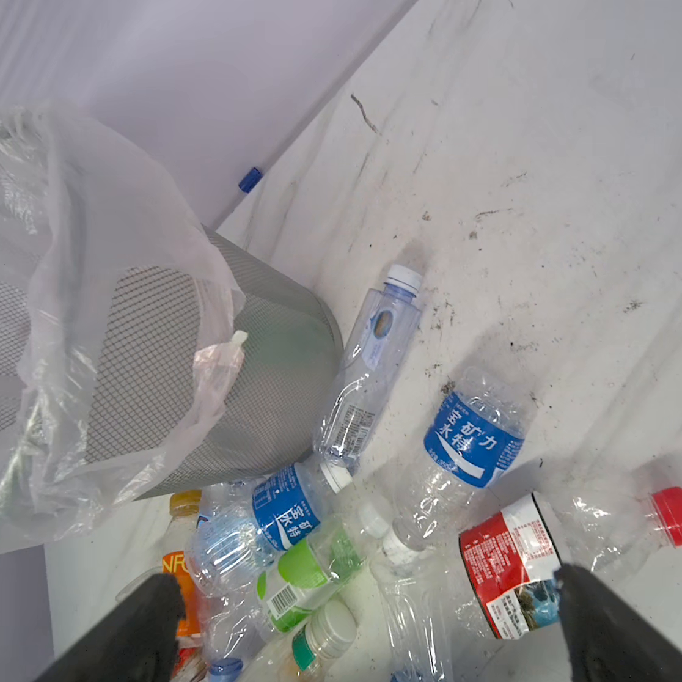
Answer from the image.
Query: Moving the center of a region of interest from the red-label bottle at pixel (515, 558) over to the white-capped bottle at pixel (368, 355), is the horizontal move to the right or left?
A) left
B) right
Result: A) left
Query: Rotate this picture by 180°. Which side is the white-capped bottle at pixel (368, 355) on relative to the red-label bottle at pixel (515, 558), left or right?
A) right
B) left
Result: A) right
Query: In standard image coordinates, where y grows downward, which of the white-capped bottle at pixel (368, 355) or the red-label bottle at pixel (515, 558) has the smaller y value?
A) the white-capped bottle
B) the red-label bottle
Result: A) the white-capped bottle
